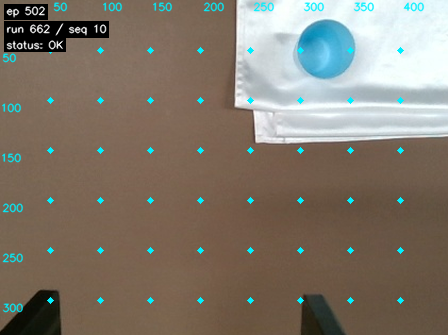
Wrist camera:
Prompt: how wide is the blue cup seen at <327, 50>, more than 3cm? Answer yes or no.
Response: Yes

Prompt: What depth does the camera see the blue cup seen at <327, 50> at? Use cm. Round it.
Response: 56cm

